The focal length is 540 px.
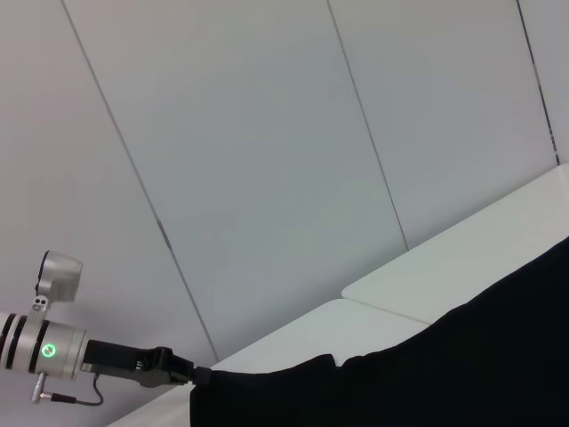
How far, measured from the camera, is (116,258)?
0.777 metres

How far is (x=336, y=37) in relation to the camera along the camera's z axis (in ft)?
2.853

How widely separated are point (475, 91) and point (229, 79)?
0.466 meters

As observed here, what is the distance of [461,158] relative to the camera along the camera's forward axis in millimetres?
1000

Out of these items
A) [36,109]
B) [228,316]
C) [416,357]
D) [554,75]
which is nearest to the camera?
[416,357]

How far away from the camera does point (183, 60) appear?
780 mm

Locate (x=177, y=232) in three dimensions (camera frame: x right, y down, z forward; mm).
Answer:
(-168, 26, 806)

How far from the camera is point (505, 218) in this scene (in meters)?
0.915

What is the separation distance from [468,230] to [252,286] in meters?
0.379

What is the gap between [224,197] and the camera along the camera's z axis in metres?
0.830

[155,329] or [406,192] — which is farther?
[406,192]

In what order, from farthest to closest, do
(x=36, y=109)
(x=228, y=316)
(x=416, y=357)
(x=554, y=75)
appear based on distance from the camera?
(x=554, y=75)
(x=228, y=316)
(x=36, y=109)
(x=416, y=357)

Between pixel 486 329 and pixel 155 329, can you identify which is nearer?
pixel 486 329

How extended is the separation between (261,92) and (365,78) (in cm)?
18.7

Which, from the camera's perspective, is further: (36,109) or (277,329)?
(277,329)

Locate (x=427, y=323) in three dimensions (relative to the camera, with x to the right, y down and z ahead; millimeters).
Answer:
(172, 135, 677)

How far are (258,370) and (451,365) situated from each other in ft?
0.899

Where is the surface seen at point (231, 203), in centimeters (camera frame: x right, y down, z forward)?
(-9.0, -1.9, 83.6)

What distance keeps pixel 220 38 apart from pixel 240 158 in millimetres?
178

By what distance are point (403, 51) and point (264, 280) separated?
0.453 meters

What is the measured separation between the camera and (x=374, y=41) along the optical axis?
2.947 ft

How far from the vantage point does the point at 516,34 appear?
1006mm

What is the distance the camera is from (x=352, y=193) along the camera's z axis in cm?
92.1
